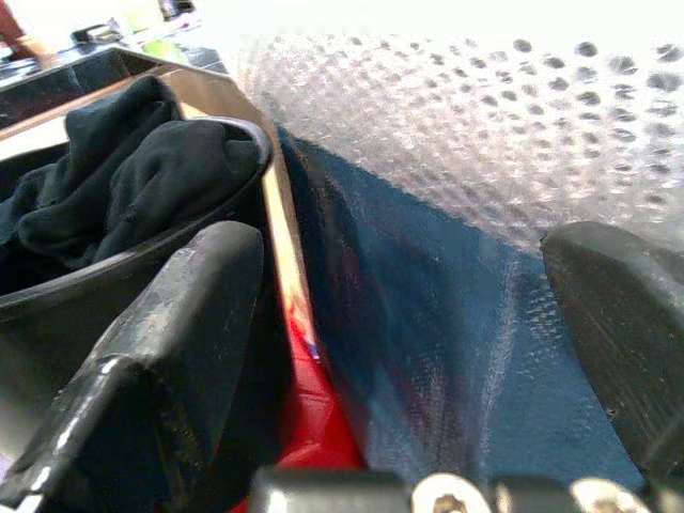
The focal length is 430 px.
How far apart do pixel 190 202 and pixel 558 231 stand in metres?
0.191

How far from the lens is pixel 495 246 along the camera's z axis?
0.155 metres

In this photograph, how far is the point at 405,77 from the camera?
14.1 cm

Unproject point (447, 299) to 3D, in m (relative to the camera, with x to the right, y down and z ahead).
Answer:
(0.049, 0.023, 0.204)

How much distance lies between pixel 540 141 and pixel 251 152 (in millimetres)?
193

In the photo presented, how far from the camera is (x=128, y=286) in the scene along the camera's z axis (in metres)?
0.217

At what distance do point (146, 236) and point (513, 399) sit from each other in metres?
0.192

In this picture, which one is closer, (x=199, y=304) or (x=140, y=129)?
(x=199, y=304)

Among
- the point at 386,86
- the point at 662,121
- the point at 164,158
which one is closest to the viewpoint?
the point at 662,121

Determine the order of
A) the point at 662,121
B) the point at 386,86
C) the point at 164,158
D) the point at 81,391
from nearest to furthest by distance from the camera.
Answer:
1. the point at 81,391
2. the point at 662,121
3. the point at 386,86
4. the point at 164,158

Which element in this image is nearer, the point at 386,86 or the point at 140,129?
the point at 386,86

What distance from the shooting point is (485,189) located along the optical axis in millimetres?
141

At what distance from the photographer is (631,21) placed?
88 millimetres

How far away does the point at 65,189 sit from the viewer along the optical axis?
0.278 meters

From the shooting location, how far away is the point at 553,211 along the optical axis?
0.125m

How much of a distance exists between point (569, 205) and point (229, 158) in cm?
19.4

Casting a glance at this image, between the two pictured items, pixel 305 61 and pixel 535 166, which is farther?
pixel 305 61

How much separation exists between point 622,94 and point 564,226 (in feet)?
0.106

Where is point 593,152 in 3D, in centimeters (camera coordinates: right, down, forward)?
(6.2, -2.4, 10.6)

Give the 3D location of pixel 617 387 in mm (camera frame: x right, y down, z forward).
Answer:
(49, 24, 76)

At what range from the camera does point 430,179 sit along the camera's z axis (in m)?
0.163

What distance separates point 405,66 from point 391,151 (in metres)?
0.038

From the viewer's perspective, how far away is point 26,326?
0.675ft
